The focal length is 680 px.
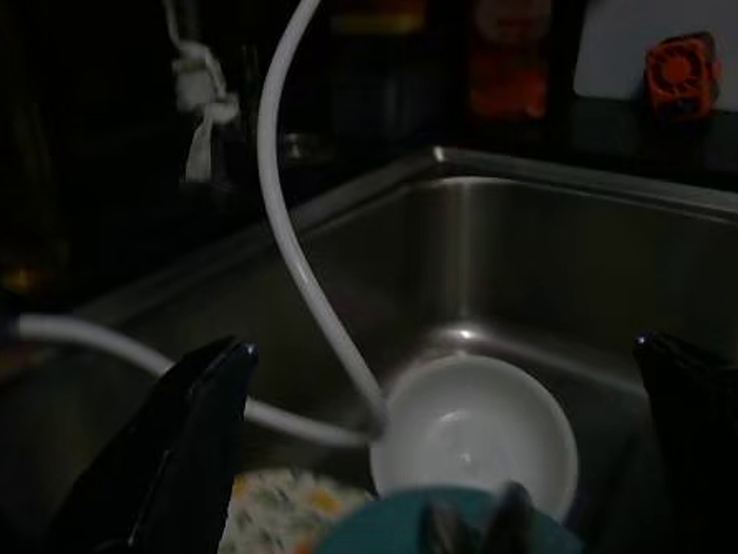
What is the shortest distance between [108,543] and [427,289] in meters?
0.616

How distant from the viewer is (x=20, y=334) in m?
0.384

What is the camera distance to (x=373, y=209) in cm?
60.0

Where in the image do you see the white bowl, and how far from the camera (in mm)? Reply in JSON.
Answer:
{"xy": [476, 437], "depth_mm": 573}

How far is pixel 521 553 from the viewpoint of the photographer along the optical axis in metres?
0.463

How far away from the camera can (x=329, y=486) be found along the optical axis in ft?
1.737

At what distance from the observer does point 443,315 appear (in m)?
0.699

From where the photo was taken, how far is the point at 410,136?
695 millimetres

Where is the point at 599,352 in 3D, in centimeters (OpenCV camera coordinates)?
(22.5, 7.3, 65.4)

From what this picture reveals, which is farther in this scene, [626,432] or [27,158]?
[626,432]

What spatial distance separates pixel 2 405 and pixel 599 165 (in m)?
0.517

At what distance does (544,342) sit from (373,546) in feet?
0.958

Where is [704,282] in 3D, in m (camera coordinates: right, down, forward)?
(0.291, 0.005, 0.574)

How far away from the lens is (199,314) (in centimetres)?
47.4

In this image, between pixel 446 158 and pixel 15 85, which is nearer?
pixel 15 85

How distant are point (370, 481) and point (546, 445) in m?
0.143

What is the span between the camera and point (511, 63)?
695mm

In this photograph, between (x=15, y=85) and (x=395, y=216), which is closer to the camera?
(x=15, y=85)
